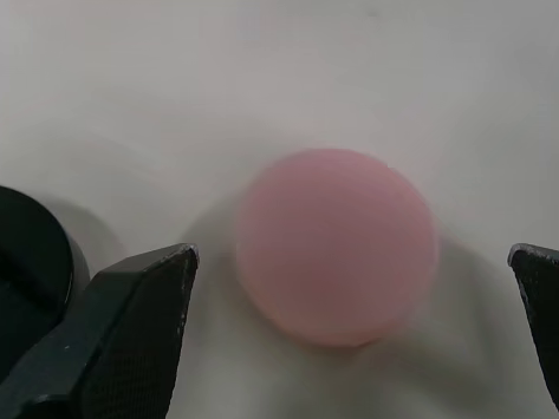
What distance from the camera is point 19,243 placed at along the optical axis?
0.110 metres

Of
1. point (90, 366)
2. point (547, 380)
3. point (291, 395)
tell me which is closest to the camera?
point (90, 366)

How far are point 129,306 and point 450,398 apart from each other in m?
0.079

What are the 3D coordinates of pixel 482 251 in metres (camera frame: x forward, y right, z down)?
(0.125, 0.057, 0.012)

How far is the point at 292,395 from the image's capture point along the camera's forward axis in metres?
0.107

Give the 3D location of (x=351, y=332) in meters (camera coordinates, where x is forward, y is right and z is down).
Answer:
(0.104, 0.016, 0.028)

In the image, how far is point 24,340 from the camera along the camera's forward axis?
0.098 metres

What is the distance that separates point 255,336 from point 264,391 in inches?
0.51

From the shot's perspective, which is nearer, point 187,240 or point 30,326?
point 30,326

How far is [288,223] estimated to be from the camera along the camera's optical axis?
11.5 centimetres

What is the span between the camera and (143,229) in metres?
0.132

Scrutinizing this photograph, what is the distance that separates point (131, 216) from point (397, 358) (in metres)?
0.082

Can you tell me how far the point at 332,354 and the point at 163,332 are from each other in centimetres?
4.8

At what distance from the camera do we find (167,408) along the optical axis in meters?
0.081

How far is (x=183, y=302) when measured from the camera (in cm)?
9.2

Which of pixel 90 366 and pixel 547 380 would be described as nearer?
pixel 90 366

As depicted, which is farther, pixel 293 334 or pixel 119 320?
pixel 293 334

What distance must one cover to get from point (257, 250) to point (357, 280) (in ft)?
0.082

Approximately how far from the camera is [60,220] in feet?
0.443

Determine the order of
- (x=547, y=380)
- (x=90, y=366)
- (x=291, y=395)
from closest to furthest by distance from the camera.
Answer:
(x=90, y=366) → (x=547, y=380) → (x=291, y=395)

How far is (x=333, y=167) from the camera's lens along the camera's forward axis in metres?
0.123

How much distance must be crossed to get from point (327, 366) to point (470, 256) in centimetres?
5.0

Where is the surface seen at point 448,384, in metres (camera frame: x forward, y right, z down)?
(0.108, 0.041, 0.042)
